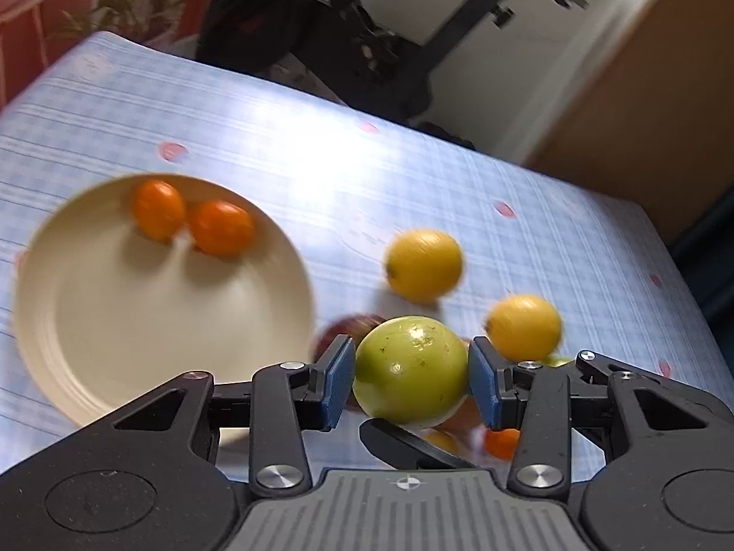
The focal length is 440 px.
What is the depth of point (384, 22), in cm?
121.0
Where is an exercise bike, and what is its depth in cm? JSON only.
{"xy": [265, 13], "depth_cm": 99.7}
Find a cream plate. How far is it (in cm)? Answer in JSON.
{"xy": [118, 312], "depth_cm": 22.2}
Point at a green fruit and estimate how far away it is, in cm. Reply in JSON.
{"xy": [410, 362], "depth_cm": 13.9}
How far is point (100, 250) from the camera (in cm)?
23.6
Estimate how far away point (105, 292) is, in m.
0.22
